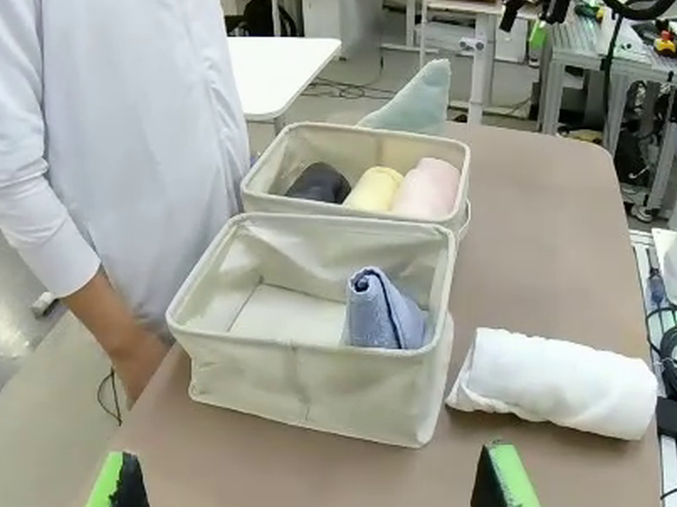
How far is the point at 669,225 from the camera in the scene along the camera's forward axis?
247.3cm

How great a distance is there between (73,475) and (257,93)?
115.4 cm

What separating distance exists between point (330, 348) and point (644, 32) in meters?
2.423

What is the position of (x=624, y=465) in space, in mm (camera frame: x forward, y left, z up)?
(581, -312, -222)

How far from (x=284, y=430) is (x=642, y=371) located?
390 millimetres

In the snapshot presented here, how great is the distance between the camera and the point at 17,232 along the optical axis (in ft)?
2.118

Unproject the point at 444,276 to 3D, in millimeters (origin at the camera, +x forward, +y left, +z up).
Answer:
(655, -115, -24)

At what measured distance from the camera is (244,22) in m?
3.893

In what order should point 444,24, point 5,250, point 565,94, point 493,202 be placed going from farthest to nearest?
point 444,24 → point 565,94 → point 5,250 → point 493,202

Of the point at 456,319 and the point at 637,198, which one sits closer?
the point at 456,319

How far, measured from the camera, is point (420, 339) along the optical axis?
0.614 m

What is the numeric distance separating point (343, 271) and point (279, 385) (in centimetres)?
19.7

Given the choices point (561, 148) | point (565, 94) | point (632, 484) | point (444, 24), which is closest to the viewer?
point (632, 484)

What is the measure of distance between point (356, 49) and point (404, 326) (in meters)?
4.010

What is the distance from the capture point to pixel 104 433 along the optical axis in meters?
1.648

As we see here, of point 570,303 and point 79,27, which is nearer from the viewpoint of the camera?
point 79,27

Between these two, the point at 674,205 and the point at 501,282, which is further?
the point at 674,205

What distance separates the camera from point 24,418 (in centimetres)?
168.8

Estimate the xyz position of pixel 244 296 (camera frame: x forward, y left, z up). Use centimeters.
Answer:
(78.6, 12.2, -5.5)

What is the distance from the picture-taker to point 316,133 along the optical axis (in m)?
0.926

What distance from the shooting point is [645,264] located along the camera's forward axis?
3.527 feet

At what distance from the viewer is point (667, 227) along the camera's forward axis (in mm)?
2476

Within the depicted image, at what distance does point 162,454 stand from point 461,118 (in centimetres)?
306.5
